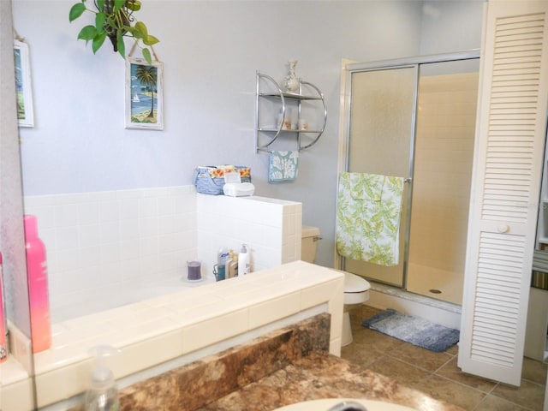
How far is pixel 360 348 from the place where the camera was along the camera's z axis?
115 inches

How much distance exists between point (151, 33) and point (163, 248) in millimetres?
1189

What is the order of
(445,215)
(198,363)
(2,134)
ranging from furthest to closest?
1. (445,215)
2. (198,363)
3. (2,134)

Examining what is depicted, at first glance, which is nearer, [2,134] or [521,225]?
[2,134]

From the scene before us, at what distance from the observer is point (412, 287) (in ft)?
12.1

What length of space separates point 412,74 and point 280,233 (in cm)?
181

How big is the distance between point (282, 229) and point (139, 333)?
142 centimetres

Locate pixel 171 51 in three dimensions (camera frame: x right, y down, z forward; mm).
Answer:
(-571, -857, 2525)

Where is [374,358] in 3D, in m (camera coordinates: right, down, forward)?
(0.62, 0.94, 2.79)

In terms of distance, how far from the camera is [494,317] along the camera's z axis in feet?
7.95

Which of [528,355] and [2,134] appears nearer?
[2,134]

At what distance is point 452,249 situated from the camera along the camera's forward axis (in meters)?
3.99

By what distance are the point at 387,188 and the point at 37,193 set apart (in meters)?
2.23

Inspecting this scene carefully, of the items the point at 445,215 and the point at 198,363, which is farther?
the point at 445,215

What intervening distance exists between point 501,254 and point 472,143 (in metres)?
1.69

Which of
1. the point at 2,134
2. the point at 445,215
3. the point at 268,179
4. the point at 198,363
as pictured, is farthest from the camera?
the point at 445,215

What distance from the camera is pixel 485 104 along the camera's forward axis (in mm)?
2338

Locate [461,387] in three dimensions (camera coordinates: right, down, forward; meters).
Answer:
(1.02, 0.99, 2.46)

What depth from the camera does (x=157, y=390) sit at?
82cm

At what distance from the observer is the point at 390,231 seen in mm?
3252

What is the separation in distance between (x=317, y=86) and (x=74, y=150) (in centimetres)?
187

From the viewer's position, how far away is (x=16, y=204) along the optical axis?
23.1 inches

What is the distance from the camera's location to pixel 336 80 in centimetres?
352
